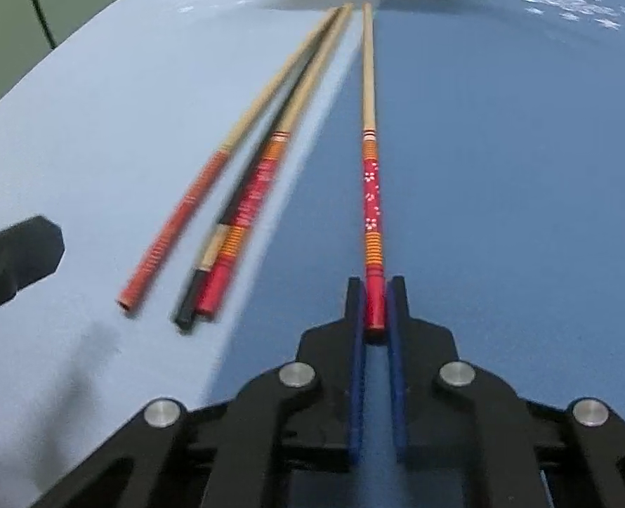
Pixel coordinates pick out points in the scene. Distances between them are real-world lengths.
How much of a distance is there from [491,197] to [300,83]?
0.387ft

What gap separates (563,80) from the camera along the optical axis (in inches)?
7.22

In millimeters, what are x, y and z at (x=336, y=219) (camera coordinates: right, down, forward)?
(9, -12, 156)

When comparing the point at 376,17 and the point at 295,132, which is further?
the point at 376,17

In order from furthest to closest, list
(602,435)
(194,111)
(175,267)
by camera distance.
(194,111) > (175,267) > (602,435)

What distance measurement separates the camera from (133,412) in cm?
12.4

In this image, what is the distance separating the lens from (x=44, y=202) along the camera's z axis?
0.196 meters

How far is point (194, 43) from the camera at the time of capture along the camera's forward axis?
0.272m

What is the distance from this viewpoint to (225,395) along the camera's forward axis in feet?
0.404

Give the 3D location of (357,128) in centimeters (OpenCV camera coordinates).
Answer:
(2.0, -5.6, 18.5)

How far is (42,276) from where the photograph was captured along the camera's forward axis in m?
0.114

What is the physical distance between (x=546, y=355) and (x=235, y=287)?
0.102 m

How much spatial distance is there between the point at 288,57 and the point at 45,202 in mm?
162

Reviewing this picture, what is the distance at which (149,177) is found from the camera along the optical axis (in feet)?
0.625

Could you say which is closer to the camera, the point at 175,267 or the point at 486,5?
the point at 175,267

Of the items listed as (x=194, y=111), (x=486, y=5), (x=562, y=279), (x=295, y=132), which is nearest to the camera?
(x=562, y=279)

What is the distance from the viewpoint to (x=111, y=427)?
12.2cm

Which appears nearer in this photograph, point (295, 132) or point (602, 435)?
point (602, 435)

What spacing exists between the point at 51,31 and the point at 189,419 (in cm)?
160.5

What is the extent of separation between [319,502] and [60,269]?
13.9 centimetres

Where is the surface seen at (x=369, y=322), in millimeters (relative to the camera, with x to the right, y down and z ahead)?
(16, 20, 123)

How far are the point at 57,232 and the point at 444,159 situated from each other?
145 mm

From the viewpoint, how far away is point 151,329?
142mm
